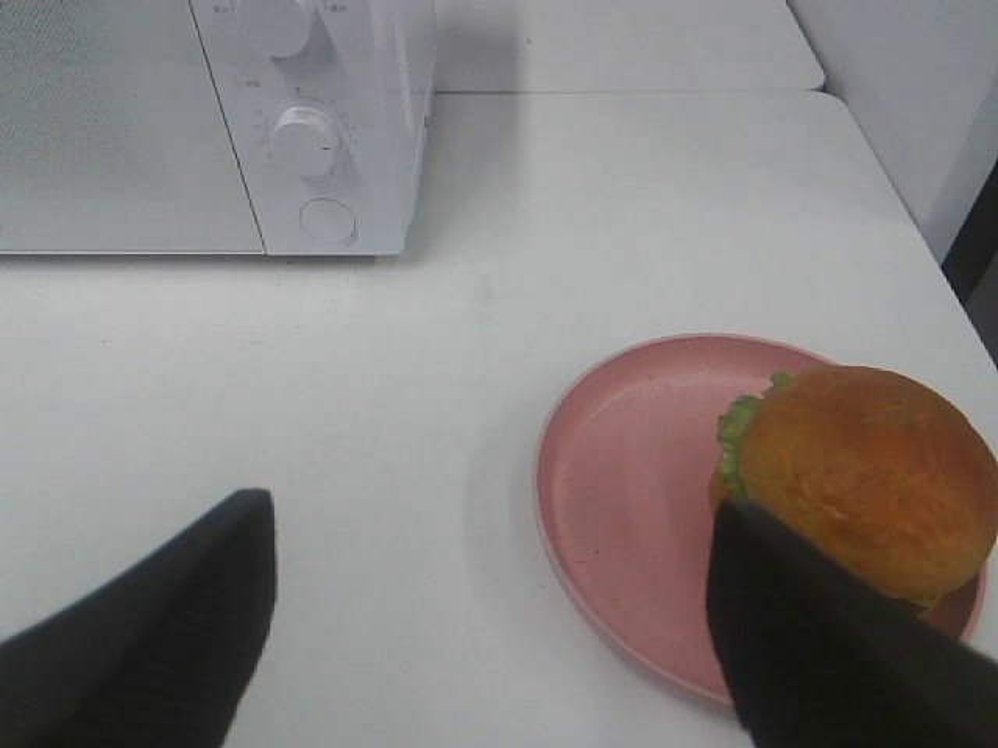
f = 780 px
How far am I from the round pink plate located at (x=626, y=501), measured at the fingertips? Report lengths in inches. around 11 inches
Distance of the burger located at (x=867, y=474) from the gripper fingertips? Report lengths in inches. around 8 inches
